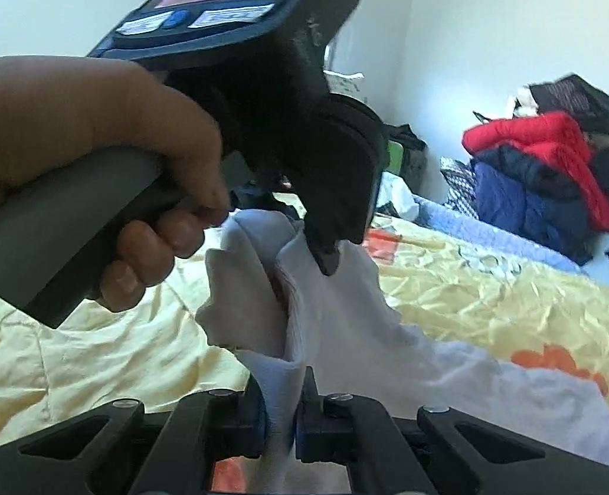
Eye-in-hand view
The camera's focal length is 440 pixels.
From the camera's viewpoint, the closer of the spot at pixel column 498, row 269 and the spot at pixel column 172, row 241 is the spot at pixel column 172, row 241.
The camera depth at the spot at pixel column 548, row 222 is 1.32 meters.
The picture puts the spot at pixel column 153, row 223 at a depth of 0.15 meters.
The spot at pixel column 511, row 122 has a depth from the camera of 1.51 meters.
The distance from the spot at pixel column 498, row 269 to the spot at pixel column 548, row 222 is 0.92 meters.
